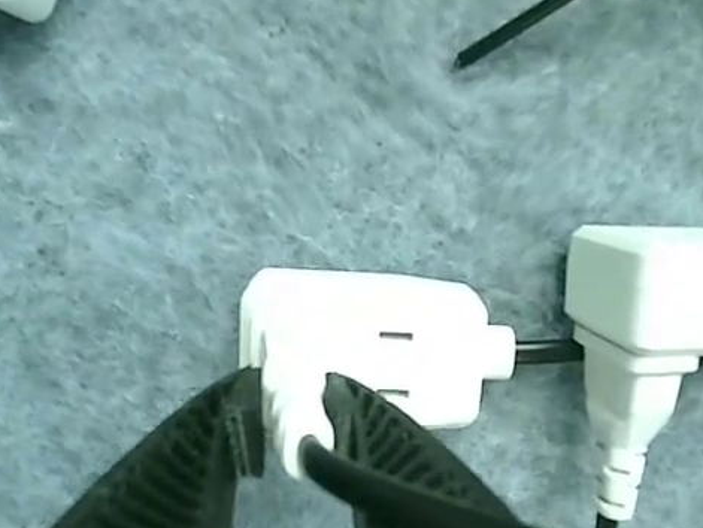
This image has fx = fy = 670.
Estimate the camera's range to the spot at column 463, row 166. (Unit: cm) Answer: 18.1
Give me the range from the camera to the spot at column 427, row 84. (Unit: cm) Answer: 17.5
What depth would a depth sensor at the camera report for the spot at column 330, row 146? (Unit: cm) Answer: 17.6
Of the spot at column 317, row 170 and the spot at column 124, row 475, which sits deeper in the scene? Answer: spot at column 317, row 170
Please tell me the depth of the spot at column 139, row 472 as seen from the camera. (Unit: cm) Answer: 8.9
